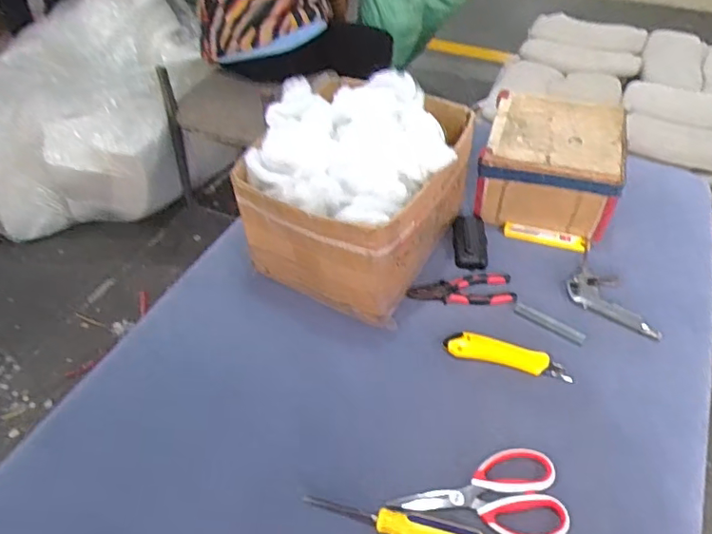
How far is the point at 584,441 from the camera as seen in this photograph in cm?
64.7

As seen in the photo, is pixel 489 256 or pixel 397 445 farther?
pixel 489 256

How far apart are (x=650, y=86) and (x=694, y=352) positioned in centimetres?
155.4

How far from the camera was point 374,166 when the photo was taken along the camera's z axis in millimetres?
700

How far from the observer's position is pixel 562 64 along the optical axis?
197.8 centimetres

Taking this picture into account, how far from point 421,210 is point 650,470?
0.414 meters

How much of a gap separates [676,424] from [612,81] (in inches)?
63.08

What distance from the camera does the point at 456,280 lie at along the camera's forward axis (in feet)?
2.660

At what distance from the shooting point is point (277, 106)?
771mm

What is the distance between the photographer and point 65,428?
651 mm

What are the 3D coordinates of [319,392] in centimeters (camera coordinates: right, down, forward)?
(-4.6, 16.2, 68.3)

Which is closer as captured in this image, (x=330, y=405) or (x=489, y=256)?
(x=330, y=405)

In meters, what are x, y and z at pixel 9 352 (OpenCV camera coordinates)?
(-1.015, 0.252, 1.560)

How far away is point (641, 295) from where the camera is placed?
31.06 inches

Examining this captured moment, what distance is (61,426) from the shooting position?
0.653m

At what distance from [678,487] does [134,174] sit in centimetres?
158.5

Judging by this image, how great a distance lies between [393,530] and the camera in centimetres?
57.4

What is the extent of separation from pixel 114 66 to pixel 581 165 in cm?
183.4

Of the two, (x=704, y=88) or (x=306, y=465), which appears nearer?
(x=306, y=465)

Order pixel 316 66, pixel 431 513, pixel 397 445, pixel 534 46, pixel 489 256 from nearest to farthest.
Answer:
pixel 431 513, pixel 397 445, pixel 489 256, pixel 316 66, pixel 534 46

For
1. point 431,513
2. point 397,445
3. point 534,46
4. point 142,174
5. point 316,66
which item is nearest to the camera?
point 431,513

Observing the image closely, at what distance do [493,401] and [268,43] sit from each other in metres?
1.469

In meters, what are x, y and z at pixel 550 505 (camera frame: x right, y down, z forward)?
(0.216, 0.264, 0.591)
